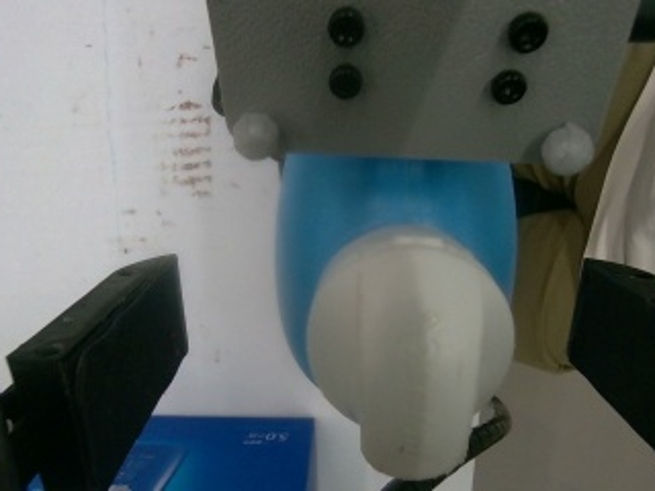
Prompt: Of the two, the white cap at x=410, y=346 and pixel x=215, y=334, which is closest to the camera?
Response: Looks like the white cap at x=410, y=346.

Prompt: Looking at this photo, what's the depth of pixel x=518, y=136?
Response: 70mm, roughly.

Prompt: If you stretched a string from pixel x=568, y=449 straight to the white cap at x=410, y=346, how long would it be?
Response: Just about 1329mm.

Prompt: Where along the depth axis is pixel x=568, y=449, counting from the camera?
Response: Approximately 1129mm.

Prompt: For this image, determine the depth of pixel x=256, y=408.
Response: 378mm.

